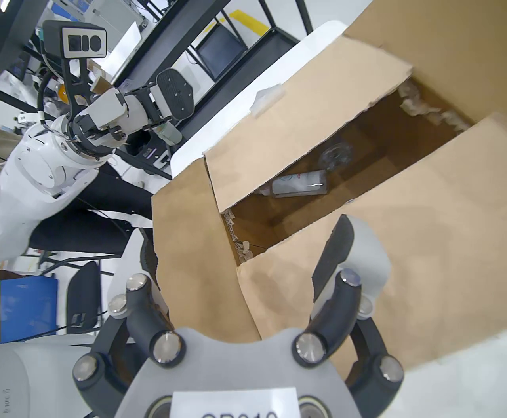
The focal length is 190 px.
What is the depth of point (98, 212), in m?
0.815
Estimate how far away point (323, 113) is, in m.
0.197
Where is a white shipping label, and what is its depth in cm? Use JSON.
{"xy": [261, 402], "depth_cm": 4.6}
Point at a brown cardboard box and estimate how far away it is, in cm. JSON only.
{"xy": [437, 218], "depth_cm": 12.5}
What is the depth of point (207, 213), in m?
0.247
